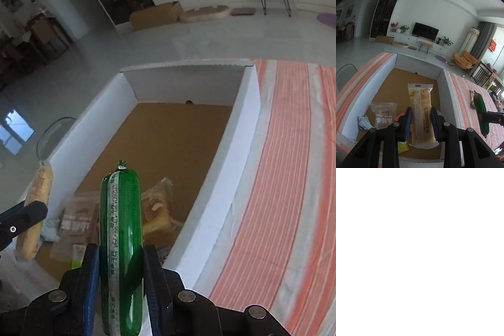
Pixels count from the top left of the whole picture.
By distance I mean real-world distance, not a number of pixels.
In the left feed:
the point at <168, 140> → the point at <276, 186> length:
22.4 centimeters
straight-line distance the striped worktop near <311, 186> to the point at <250, 133>:
13.2 centimeters
line length the point at <119, 237> to the point at <173, 42>:
236.0 centimeters
range to the striped worktop near <311, 186>:
30.6 centimeters
the point at <2, 39> observed depth:
332.8 centimeters
the point at <168, 140> depth (from camera):
46.0 centimeters
